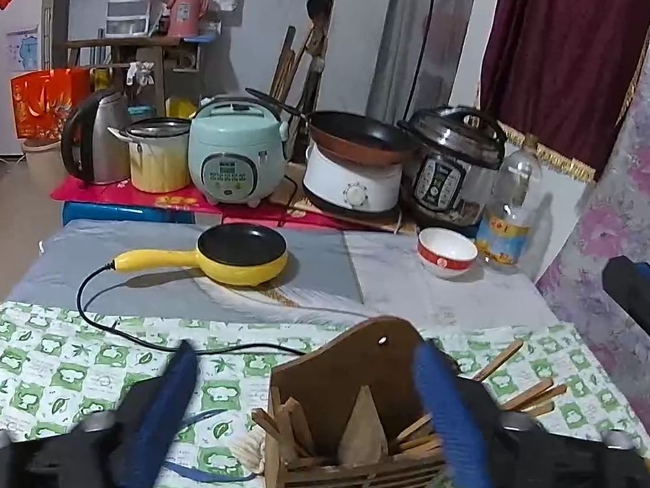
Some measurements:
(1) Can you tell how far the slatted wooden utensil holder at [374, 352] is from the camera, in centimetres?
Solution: 25.5 cm
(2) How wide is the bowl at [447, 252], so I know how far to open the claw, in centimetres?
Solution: 11.2 cm
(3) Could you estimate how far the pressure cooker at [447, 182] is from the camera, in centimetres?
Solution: 80.8 cm
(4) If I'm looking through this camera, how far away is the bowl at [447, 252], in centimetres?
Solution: 68.7 cm
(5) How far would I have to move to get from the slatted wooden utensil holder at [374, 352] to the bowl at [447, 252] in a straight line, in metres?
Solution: 0.486 m
